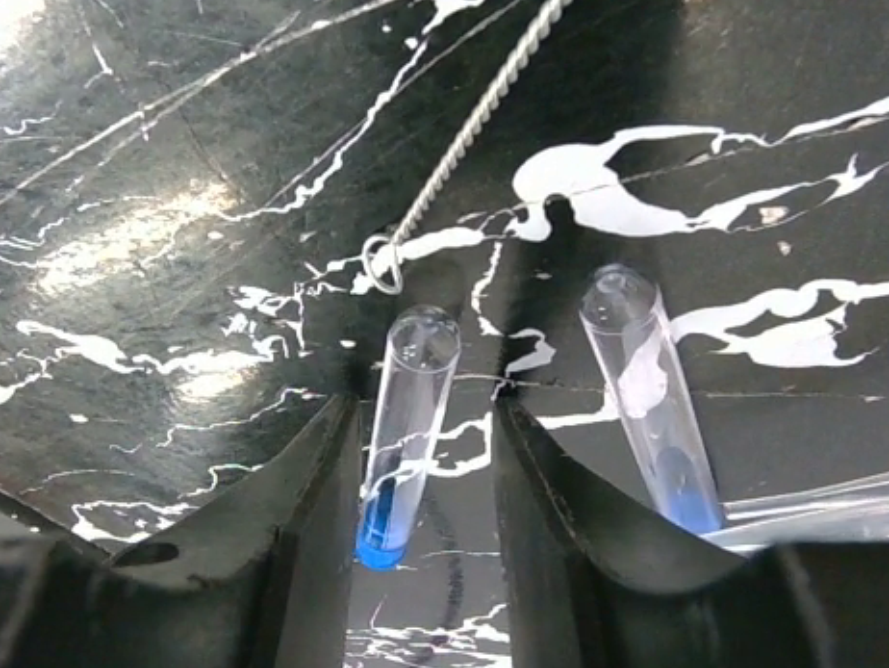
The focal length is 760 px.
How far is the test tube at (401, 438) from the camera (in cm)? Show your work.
True size ≈ 1.3 cm
Endpoints: (372, 433), (434, 444)
Size in pixels = √((434 - 372)² + (444 - 433)²) = 63 px
Depth = focal length × true size / size in pixels = 760 × 1.3 / 63 = 15.7 cm
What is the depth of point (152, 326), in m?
0.14
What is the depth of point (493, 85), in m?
0.10
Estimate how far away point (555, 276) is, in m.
0.12
